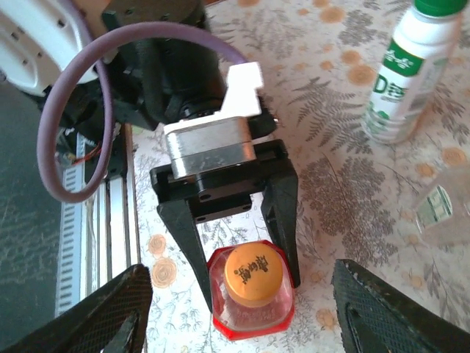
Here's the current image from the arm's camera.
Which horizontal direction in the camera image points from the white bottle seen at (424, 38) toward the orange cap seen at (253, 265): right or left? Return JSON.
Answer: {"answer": "left"}
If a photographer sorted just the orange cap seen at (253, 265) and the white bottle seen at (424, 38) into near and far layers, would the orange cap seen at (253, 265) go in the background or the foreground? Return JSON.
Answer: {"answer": "the foreground"}
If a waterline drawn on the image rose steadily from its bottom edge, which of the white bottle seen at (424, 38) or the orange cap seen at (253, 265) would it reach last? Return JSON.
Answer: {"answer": "the white bottle"}
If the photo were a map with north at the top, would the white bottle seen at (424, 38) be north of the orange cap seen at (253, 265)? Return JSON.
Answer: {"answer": "yes"}
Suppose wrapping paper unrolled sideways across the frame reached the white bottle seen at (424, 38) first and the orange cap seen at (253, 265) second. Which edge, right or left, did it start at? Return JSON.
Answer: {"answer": "right"}
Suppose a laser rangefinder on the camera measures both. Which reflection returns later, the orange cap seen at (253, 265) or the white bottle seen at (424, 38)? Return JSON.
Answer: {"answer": "the white bottle"}
